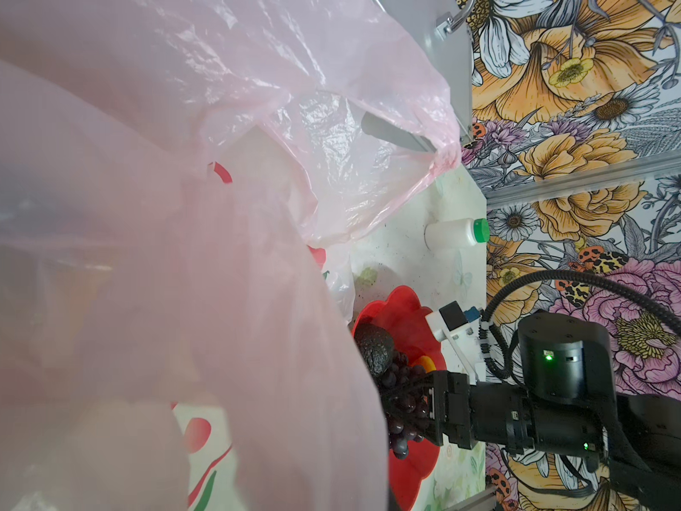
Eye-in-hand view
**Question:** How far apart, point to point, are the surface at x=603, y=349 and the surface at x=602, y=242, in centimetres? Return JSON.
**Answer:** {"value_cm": 67}

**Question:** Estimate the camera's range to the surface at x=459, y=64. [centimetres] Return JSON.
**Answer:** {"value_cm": 33}

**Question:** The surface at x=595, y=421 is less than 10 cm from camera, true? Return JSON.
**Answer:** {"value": false}

